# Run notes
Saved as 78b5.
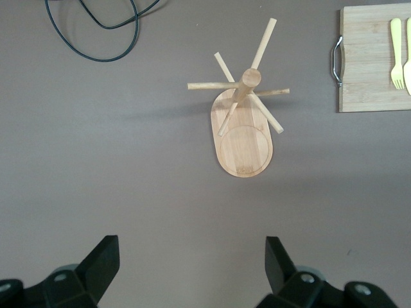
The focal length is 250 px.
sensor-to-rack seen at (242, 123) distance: 606 mm
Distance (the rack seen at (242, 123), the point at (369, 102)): 303 mm
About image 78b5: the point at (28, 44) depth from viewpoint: 615 mm
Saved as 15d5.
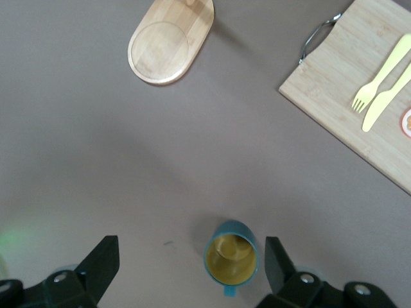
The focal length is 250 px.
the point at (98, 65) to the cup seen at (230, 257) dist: 473 mm
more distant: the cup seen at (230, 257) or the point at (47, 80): the point at (47, 80)
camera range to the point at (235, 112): 480 mm
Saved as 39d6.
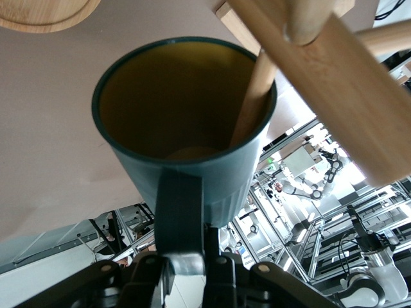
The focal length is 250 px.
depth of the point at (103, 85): 110 mm
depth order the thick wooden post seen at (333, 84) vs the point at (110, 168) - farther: the point at (110, 168)
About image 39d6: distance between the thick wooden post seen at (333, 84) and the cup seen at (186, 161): 54 mm
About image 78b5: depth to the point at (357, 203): 628 mm
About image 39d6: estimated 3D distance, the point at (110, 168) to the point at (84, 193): 140 mm
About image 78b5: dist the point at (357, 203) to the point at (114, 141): 640 mm
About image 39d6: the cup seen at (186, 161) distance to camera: 89 mm
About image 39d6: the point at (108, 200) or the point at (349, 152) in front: the point at (349, 152)
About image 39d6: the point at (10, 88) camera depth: 315 mm
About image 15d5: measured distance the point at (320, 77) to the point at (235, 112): 163 mm
